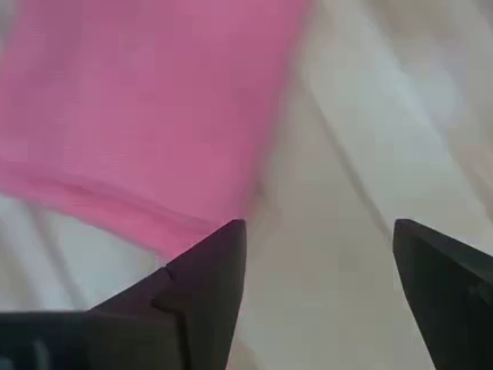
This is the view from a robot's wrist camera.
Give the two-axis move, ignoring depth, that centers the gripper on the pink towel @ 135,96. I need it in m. left: 0.093 / up: 0.021
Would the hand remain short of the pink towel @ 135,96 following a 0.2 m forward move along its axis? no
